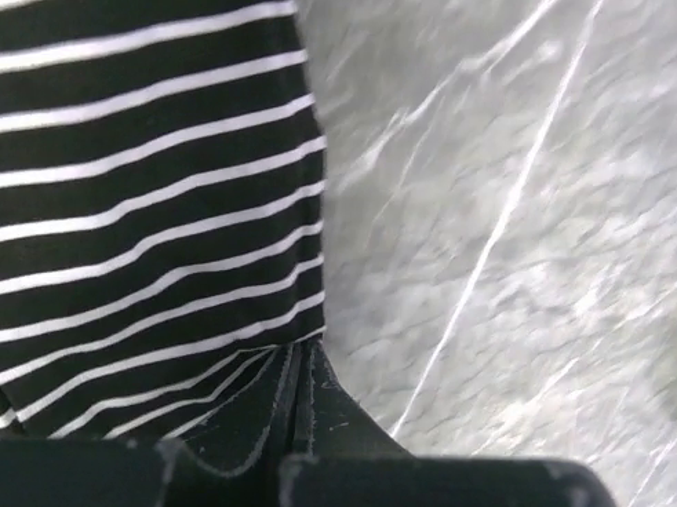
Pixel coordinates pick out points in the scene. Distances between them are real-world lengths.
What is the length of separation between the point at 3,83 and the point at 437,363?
151 millimetres

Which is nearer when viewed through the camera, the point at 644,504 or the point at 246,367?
the point at 246,367

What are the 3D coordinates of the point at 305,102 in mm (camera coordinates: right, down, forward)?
(-8, -35, 128)

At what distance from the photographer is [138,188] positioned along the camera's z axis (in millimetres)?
116

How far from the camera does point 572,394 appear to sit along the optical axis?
24.5 centimetres

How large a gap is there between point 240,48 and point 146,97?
0.022 meters

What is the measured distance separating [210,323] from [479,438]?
138 mm

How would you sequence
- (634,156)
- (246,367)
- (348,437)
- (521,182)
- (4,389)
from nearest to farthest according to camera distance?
(348,437) < (4,389) < (246,367) < (521,182) < (634,156)

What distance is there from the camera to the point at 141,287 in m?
0.124

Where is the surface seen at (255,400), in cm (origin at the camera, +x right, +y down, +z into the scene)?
(-1.5, 2.7, 9.7)

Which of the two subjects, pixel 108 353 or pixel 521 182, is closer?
pixel 108 353

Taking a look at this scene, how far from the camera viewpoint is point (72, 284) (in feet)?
0.378

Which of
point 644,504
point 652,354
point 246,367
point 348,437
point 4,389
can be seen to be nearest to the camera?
point 348,437

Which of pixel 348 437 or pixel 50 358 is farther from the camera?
pixel 50 358

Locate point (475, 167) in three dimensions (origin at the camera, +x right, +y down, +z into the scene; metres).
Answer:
(0.041, -0.026, 0.167)

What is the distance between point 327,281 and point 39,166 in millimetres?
79

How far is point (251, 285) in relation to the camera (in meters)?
0.137

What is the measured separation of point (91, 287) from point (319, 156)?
62 millimetres

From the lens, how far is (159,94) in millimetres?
111

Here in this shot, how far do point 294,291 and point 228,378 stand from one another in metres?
0.030

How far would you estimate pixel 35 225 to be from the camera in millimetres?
108

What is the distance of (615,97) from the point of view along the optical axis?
0.609 ft

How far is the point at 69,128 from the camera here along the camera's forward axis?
10.4 centimetres
